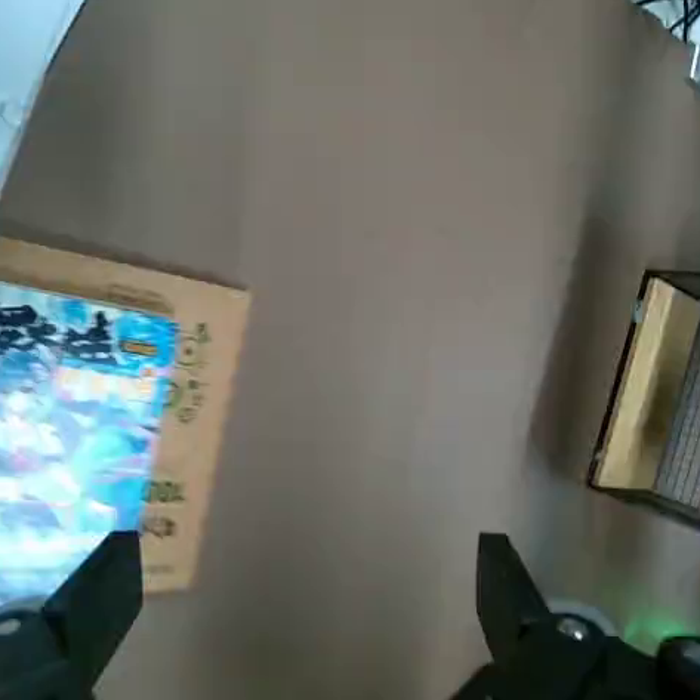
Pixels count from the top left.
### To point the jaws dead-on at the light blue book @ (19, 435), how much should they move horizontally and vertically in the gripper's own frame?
left by 0.187 m; down by 0.021 m

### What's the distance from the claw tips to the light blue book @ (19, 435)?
0.259 m

